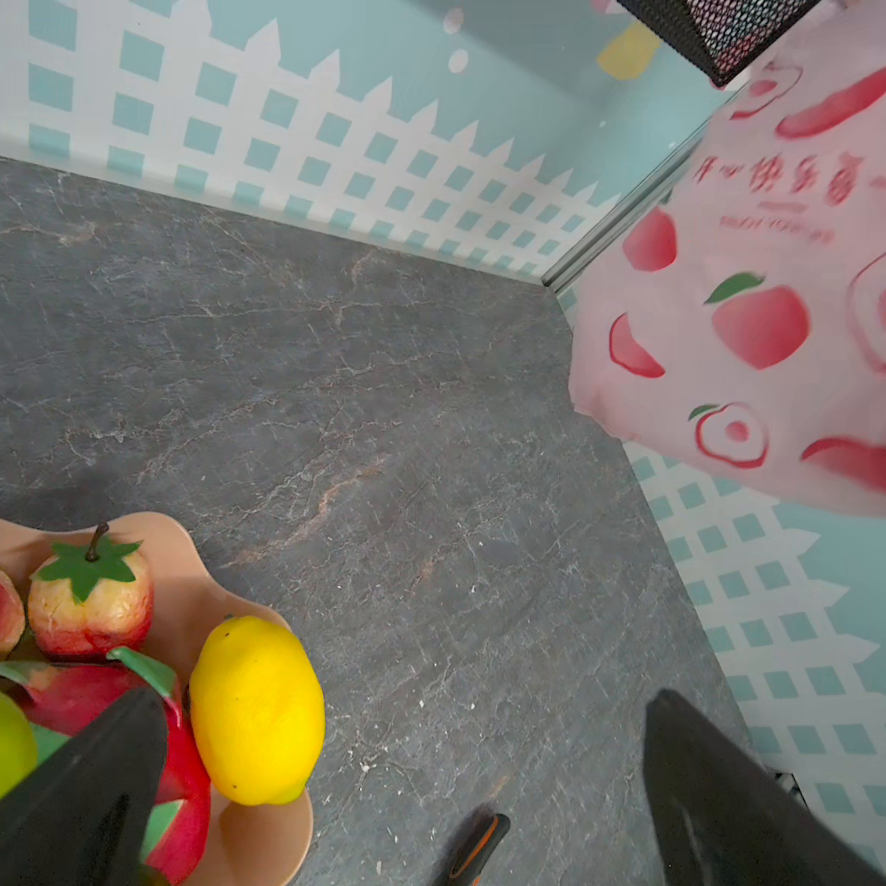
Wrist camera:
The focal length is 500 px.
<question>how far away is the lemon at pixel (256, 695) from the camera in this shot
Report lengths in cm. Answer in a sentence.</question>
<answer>Measured from the camera, the lemon at pixel (256, 695) is 24.2 cm away.</answer>
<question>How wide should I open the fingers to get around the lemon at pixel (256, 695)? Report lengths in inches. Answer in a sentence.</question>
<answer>The true width of the lemon at pixel (256, 695) is 2.5 in.</answer>
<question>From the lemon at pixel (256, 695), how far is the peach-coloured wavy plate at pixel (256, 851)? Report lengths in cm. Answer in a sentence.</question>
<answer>Measured in 3D, the distance from the lemon at pixel (256, 695) to the peach-coloured wavy plate at pixel (256, 851) is 9.1 cm.</answer>
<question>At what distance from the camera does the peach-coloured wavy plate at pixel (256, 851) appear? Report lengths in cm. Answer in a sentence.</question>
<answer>The peach-coloured wavy plate at pixel (256, 851) sits 26.5 cm from the camera.</answer>
